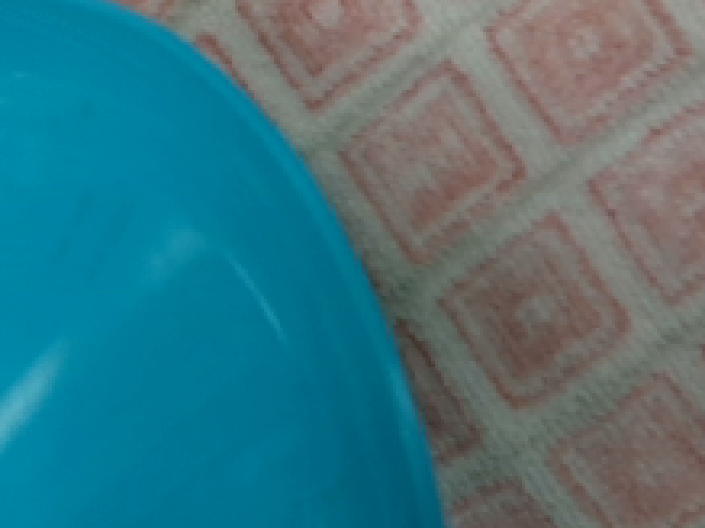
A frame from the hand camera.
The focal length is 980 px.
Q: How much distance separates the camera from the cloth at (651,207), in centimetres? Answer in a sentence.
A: Looking through the camera, the cloth at (651,207) is about 11.3 cm away.
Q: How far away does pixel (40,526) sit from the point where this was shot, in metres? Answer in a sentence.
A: The estimated depth of pixel (40,526) from the camera is 0.130 m.
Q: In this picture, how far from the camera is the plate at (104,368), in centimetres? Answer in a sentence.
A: In this image, the depth of the plate at (104,368) is roughly 12.7 cm.
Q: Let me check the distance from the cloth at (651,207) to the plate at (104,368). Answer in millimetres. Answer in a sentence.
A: The distance of the cloth at (651,207) from the plate at (104,368) is about 70 mm.
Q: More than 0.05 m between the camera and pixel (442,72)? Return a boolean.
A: True
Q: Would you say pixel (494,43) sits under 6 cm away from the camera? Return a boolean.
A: False
